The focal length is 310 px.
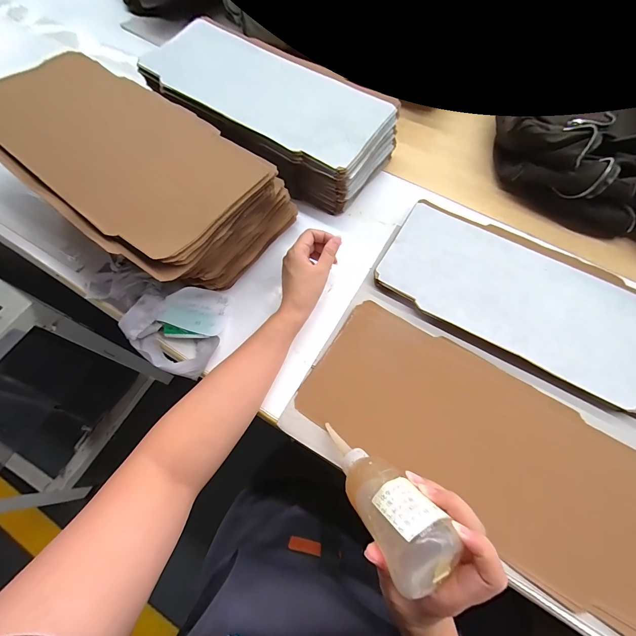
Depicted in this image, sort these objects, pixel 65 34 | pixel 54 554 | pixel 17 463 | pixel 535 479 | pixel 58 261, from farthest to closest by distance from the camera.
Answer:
pixel 17 463, pixel 65 34, pixel 58 261, pixel 535 479, pixel 54 554

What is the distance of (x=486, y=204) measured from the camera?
53.1cm

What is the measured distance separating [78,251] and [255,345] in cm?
33.0

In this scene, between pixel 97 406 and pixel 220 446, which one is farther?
pixel 97 406

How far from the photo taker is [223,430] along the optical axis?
322mm

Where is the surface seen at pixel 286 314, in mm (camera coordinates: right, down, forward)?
(-39, -4, 383)

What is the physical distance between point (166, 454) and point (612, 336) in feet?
1.83

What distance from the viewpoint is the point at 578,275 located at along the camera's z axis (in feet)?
1.47

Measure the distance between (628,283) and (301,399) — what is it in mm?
499

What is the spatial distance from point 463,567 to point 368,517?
0.08 metres

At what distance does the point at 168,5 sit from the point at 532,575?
121.4cm

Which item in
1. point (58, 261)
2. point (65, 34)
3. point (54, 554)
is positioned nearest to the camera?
point (54, 554)

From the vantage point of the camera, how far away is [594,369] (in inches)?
15.45

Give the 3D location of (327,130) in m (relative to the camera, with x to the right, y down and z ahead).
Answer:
(0.015, -0.292, 0.477)

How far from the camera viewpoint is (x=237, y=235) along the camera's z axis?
0.41m

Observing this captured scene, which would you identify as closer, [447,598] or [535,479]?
[447,598]

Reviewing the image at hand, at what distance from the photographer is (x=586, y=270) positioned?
1.484 feet

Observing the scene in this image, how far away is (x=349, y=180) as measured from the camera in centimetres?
46.5

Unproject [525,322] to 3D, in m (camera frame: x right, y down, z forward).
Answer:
(0.284, 0.007, 0.418)

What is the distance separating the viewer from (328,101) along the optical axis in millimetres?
503

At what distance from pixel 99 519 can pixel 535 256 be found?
0.59 m

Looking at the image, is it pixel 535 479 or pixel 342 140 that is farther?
pixel 342 140

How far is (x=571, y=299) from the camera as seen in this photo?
1.408 feet
